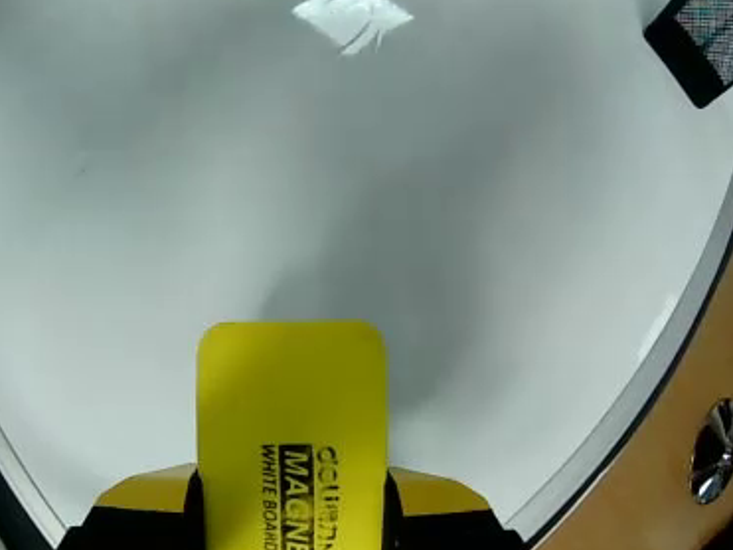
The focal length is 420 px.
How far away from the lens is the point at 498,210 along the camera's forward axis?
0.182m

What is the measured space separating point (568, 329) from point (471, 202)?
0.073 meters

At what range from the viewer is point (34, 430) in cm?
14.0

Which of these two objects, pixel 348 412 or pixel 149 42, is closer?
pixel 348 412

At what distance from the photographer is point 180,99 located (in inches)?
6.98

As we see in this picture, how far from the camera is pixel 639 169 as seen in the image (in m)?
0.198

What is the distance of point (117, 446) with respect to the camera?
0.145 metres

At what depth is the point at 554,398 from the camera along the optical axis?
17.0cm

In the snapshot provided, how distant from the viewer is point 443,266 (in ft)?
0.571

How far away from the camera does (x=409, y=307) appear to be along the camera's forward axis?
169 millimetres

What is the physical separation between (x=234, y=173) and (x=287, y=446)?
0.125 metres

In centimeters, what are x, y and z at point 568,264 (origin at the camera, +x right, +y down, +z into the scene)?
(9.6, -0.6, 18.1)

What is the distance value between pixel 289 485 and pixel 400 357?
0.281 feet

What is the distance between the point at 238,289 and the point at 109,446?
0.300ft

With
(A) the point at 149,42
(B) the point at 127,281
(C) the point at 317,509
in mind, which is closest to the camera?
(C) the point at 317,509

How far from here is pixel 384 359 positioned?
3.92 inches

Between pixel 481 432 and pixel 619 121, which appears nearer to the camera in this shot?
pixel 481 432

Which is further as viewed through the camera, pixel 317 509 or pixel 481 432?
pixel 481 432

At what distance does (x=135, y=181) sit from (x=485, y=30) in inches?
8.04

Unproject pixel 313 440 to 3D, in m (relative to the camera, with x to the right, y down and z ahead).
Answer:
(-0.012, 0.038, 0.091)

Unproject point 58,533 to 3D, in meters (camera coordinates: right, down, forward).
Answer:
(-0.144, 0.127, 0.131)

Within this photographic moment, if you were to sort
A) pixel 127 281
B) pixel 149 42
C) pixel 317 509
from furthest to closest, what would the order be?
pixel 149 42, pixel 127 281, pixel 317 509

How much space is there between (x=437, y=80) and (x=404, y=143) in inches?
1.72
